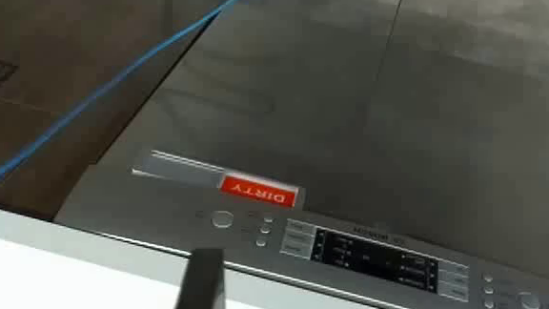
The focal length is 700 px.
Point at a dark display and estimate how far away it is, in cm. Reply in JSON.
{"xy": [349, 253], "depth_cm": 65.4}
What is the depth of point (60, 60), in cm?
93.6
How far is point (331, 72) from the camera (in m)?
1.05
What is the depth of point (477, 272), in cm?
66.8
